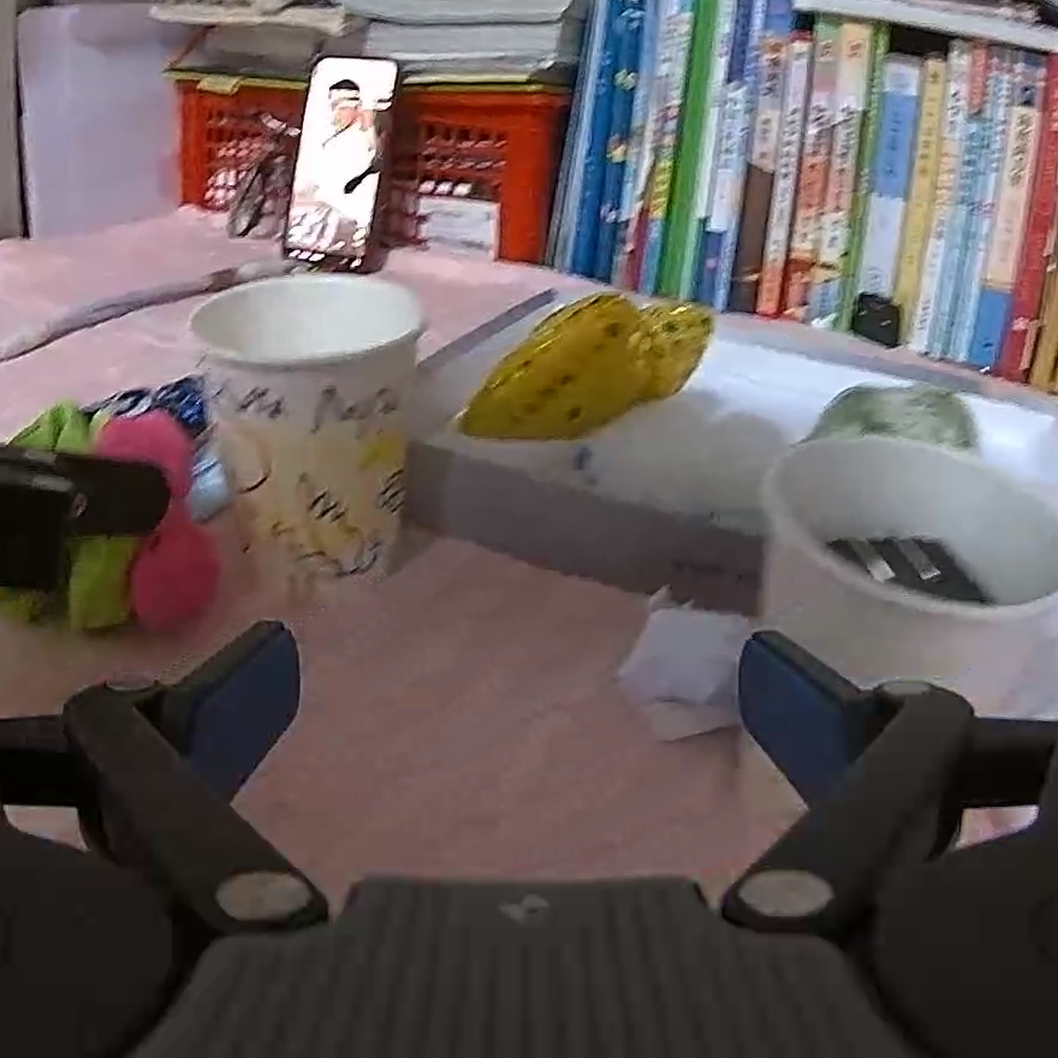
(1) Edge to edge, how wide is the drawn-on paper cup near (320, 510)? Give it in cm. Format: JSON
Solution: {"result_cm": 5.9}
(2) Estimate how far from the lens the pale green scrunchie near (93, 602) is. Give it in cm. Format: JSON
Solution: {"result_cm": 24.0}
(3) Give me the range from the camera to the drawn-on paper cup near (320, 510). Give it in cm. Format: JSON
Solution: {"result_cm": 26.8}
